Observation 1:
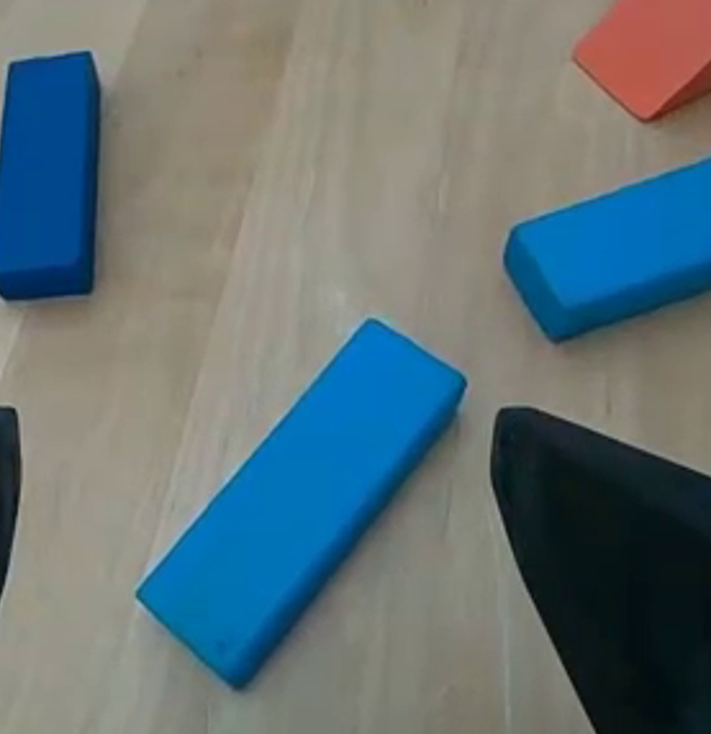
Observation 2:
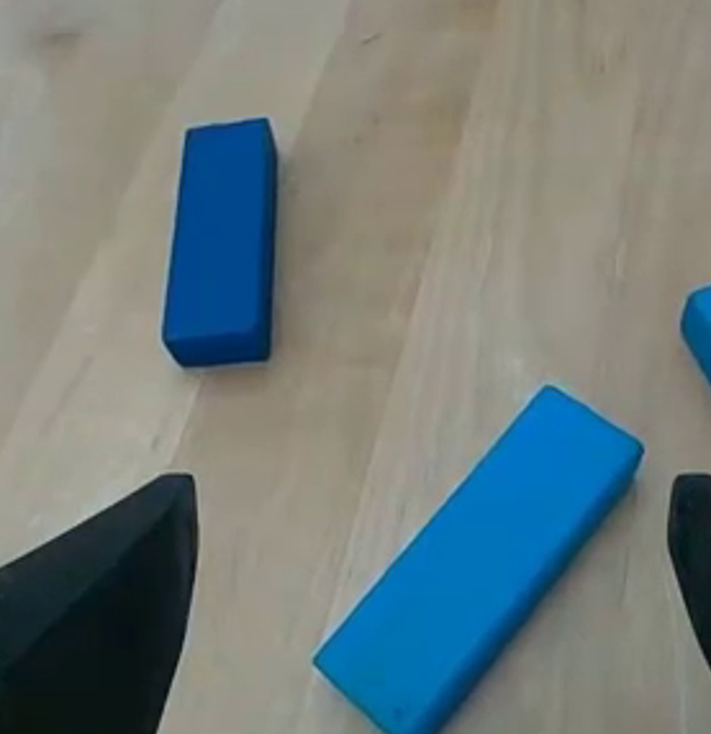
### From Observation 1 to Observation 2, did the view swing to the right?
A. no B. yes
A. no

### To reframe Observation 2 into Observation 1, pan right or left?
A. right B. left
A. right

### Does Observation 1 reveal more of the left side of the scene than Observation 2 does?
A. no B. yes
A. no

